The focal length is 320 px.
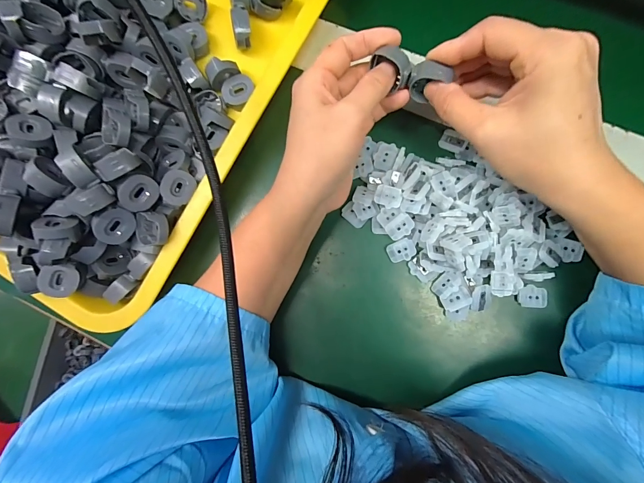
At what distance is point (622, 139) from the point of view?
0.255 m

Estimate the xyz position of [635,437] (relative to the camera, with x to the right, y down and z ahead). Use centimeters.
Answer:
(16.9, 10.5, 16.9)

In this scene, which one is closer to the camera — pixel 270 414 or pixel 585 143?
pixel 585 143

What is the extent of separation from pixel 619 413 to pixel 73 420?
0.310 m

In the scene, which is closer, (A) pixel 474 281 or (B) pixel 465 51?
(B) pixel 465 51

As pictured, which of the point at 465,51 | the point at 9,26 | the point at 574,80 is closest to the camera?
the point at 574,80

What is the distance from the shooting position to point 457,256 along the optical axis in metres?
0.236

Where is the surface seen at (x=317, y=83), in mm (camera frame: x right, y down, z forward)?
(-3, -102, 203)

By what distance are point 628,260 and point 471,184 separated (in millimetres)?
102

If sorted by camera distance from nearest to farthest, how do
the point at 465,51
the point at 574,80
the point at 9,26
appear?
the point at 574,80 → the point at 465,51 → the point at 9,26

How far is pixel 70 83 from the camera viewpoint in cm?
22.1

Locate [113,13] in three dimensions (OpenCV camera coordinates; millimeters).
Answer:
(-156, -171, 236)

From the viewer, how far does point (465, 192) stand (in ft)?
0.775

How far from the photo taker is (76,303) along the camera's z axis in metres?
0.245

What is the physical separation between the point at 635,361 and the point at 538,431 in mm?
73

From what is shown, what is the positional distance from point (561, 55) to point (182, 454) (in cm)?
29.1

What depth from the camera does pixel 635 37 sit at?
10.49 inches

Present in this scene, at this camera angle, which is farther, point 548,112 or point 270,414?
point 270,414

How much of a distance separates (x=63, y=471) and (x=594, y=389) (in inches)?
11.56

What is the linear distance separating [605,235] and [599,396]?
0.095 m

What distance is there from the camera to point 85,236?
235 mm

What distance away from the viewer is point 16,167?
221mm

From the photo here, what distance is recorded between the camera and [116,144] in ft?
0.757
